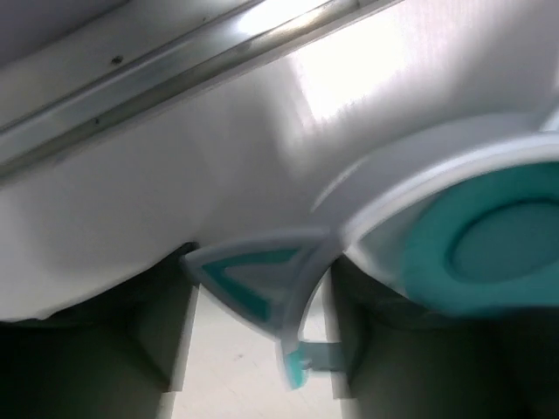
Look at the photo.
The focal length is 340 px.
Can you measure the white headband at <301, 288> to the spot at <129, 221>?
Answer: ~75 mm
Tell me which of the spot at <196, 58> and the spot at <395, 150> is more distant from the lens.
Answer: Looks like the spot at <395, 150>.
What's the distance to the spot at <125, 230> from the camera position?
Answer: It's 142 mm away.
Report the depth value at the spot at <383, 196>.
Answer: That's 123 mm.
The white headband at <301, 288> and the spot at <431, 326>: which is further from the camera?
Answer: That would be the white headband at <301, 288>.
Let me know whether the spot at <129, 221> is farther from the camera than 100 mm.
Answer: Yes.
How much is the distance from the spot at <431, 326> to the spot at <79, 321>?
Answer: ~61 mm
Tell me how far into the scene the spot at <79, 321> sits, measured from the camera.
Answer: It's about 65 mm away.
